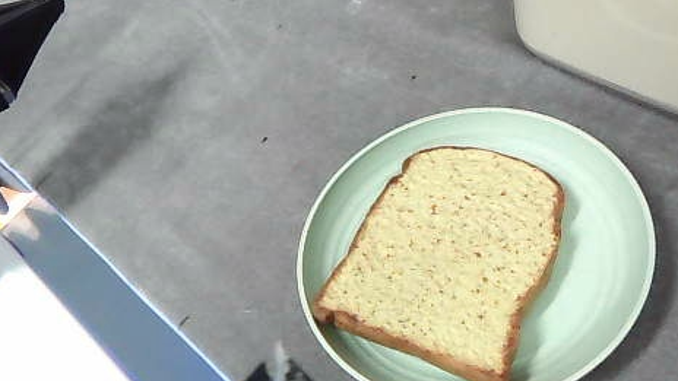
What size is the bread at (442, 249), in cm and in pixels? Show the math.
Actual span: about 11.1 cm
Opposite edges: (365, 219), (540, 288)
Apparent span = sqrt((540 - 365)^2 + (288 - 219)^2) = 188 px
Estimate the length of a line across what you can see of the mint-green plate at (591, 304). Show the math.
Actual span: about 19.7 cm
Opposite edges: (298, 259), (653, 259)
Apparent span = 653 - 298 = 355 px
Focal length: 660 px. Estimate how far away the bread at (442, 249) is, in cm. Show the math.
Distance from the camera = focal length * actual span / apparent span = 660 * 11.1 / 188 = 39.0 cm
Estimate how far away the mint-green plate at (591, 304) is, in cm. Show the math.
Distance from the camera = focal length * actual span / apparent span = 660 * 19.7 / 355 = 36.6 cm
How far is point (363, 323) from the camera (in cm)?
38.0
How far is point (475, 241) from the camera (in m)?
0.381
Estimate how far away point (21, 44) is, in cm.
45.4
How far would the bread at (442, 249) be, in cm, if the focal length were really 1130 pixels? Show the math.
Distance from the camera = focal length * actual span / apparent span = 1130 * 11.1 / 188 = 66.7 cm
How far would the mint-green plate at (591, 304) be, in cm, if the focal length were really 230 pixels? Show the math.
Distance from the camera = focal length * actual span / apparent span = 230 * 19.7 / 355 = 12.8 cm
